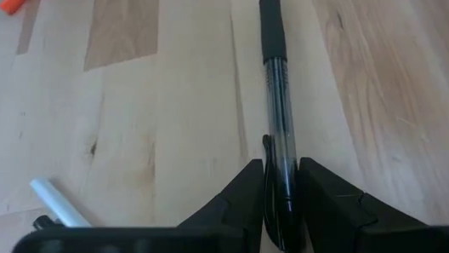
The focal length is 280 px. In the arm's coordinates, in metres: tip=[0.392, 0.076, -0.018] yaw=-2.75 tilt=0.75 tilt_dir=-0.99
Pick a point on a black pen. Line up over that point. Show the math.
Black pen: at (282, 217)
Spot straight below the gripper: (282, 167)
Error right in the image ≈ 0.000 m
Error up in the image ≈ -0.018 m
Image right, in the arm's axes = (cos(yaw), sin(yaw)) = (cos(-2.75), sin(-2.75)) = (-0.924, -0.382)
Image up, in the arm's axes = (-sin(yaw), cos(yaw)) = (0.382, -0.924)
Move = error right × image right + error up × image up = 0.000 × (-0.924, -0.382) + (-0.018) × (0.382, -0.924) = (-0.007, 0.017) m
Target = tip + move = (0.392, 0.076) + (-0.007, 0.017) = (0.385, 0.093) m
Distance to move = √((-0.007)² + 0.017²) = 0.018 m
Lined up already (within 0.02 m)? 0.018 < 0.02, so yes
